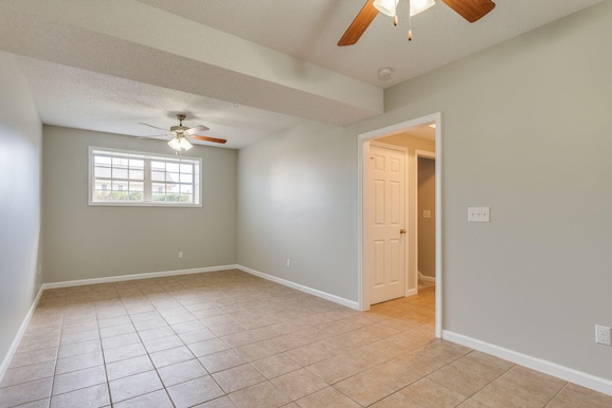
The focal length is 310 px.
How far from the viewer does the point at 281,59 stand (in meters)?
2.80

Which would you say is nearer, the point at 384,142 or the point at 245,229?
the point at 384,142

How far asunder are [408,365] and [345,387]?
640mm

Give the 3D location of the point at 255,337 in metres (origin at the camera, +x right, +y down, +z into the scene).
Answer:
(-0.50, 1.31, 2.97)

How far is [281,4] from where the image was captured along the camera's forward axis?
2168mm

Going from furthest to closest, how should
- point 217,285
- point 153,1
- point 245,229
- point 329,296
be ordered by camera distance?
point 245,229 → point 217,285 → point 329,296 → point 153,1

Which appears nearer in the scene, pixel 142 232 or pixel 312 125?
pixel 312 125

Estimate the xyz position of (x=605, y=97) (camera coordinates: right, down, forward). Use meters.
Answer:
(2.02, -0.72, 2.18)

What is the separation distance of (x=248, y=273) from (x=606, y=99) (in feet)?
18.2

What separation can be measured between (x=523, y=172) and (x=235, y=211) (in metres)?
5.38

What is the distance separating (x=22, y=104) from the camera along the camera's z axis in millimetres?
3025

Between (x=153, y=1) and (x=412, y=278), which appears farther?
(x=412, y=278)

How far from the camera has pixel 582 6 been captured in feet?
7.39

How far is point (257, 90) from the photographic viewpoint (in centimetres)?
291

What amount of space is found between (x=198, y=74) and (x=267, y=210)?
11.1ft

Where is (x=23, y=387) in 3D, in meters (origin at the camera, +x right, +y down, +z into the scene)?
(-1.96, 1.28, 2.04)

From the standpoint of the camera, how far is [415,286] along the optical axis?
15.4 feet

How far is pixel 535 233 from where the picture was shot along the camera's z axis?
2.47 m

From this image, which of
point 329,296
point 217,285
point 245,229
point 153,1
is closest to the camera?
point 153,1

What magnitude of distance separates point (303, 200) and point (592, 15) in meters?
3.53

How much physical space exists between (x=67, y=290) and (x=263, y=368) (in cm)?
413

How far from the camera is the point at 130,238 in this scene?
216 inches

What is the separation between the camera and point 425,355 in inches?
104
